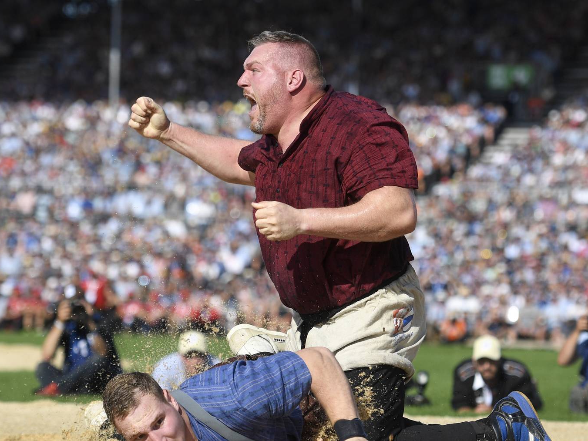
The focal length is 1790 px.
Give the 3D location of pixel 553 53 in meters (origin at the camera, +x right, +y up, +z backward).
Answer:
(7.74, 4.96, -53.27)

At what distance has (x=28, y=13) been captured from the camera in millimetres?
68535

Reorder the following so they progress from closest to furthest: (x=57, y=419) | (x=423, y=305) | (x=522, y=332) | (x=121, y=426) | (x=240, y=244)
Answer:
(x=121, y=426) → (x=423, y=305) → (x=57, y=419) → (x=522, y=332) → (x=240, y=244)

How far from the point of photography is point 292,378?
24.0 feet

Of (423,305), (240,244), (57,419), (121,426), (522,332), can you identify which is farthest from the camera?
(240,244)

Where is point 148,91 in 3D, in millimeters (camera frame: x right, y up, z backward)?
(-4738, 4213, -58422)

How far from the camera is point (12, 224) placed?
44.8 meters

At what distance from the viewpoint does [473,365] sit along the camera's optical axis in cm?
1844

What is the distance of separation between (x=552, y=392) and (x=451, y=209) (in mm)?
19275

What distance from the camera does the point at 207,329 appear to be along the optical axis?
34.7ft

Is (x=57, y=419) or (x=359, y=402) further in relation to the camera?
(x=57, y=419)

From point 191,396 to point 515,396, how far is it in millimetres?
2137

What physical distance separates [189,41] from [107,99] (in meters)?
5.10

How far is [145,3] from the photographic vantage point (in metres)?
65.4

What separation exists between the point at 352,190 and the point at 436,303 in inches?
1109

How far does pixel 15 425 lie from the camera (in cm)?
1380

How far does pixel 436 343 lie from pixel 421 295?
26.5m

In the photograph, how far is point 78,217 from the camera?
44865 millimetres

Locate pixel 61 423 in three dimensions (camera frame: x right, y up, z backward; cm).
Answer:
(-178, -155, -1374)

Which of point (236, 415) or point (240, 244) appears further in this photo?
point (240, 244)

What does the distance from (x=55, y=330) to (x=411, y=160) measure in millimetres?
12155

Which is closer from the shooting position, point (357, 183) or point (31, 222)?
point (357, 183)

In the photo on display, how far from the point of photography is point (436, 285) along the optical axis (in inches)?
1443
